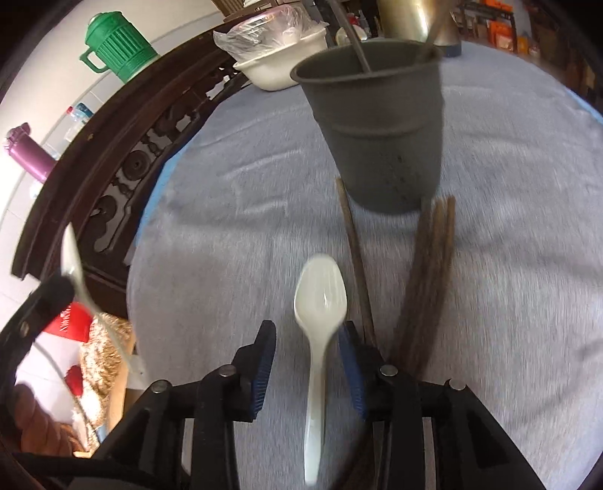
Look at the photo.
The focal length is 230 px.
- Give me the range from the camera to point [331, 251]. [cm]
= 15.3
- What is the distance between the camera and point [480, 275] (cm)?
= 10.8
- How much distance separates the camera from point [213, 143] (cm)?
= 30.9
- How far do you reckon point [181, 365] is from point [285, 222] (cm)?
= 15.1
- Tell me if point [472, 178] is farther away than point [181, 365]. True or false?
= False.
